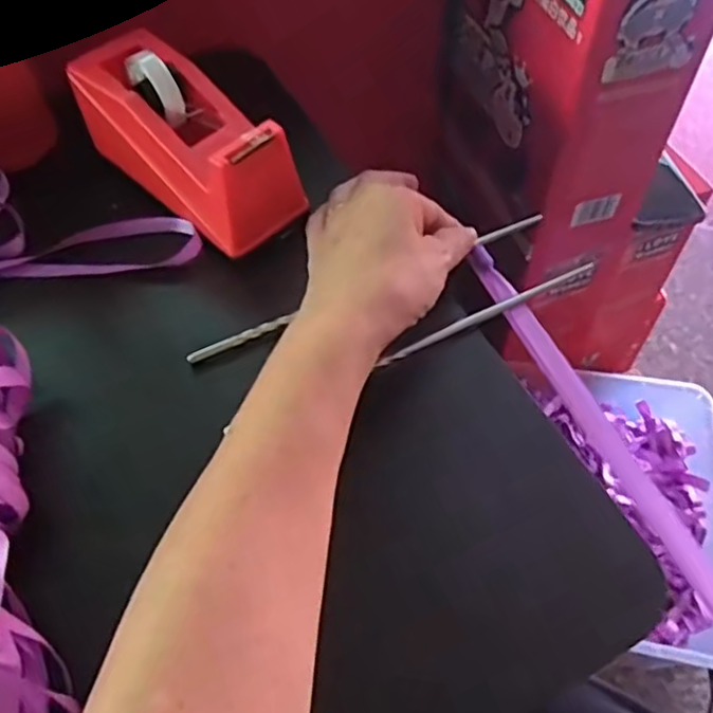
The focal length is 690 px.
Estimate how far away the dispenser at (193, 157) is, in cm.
40.7
